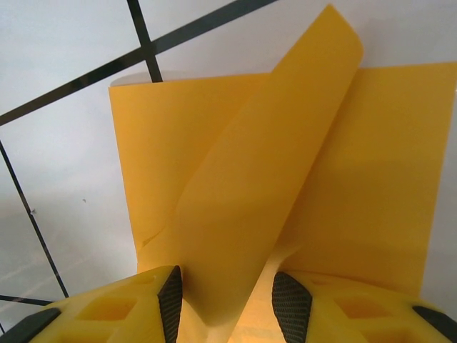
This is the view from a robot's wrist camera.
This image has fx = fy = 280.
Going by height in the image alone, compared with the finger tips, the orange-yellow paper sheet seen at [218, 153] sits higher.
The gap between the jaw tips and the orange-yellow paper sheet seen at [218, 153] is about 4.4 centimeters.
